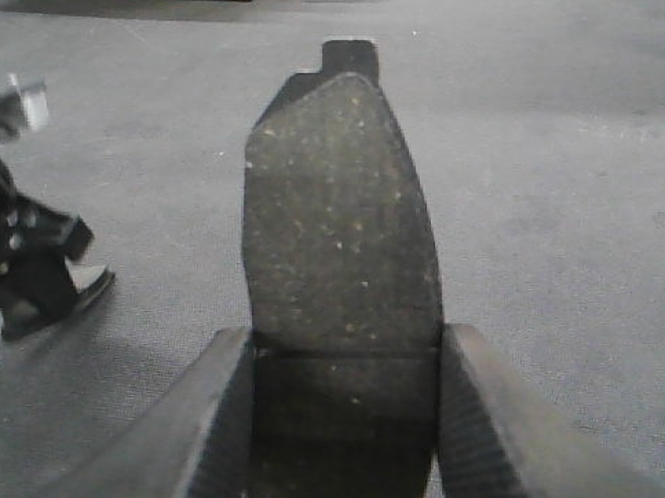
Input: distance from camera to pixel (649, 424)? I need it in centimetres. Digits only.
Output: 40.7
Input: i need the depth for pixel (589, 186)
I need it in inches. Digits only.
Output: 24.4
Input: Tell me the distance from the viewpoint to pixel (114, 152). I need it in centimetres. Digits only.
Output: 72.0
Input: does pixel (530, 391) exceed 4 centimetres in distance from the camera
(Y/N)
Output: Y
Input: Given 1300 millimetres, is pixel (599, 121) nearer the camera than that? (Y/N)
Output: Y
